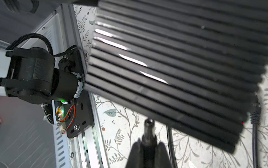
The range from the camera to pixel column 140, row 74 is 6.7 cm.
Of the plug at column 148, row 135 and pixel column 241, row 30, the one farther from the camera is the plug at column 148, row 135.
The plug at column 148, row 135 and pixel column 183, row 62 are 4.4 cm apart.
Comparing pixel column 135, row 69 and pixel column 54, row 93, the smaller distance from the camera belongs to pixel column 135, row 69.
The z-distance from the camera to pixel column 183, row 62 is 5.9 cm.
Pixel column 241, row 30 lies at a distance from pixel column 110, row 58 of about 4.8 cm.
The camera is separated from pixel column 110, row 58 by 7.0 cm.
